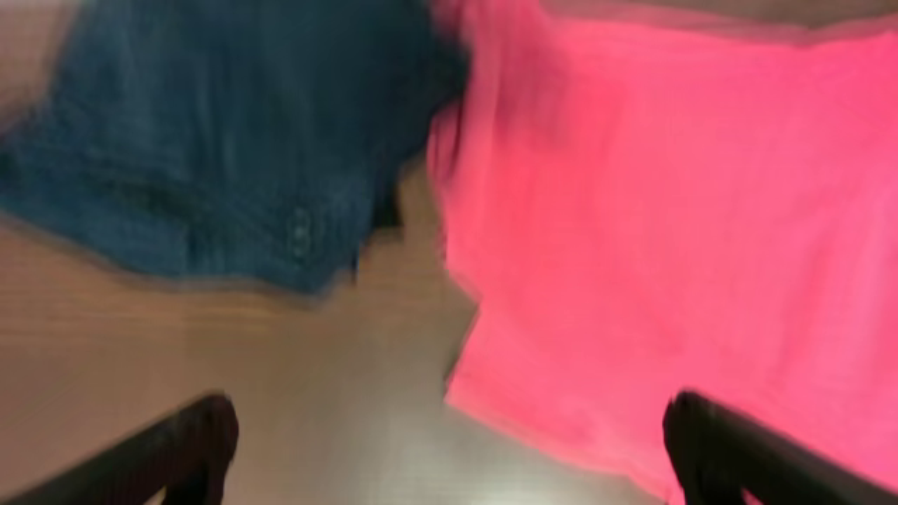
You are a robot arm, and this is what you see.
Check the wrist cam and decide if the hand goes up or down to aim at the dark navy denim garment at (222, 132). up
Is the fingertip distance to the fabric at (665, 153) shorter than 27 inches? yes
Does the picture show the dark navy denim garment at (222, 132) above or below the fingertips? above
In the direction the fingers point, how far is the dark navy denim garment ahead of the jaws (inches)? 9.5
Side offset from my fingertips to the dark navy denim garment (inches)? left by 6.2
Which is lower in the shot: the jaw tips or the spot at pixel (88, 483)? the spot at pixel (88, 483)
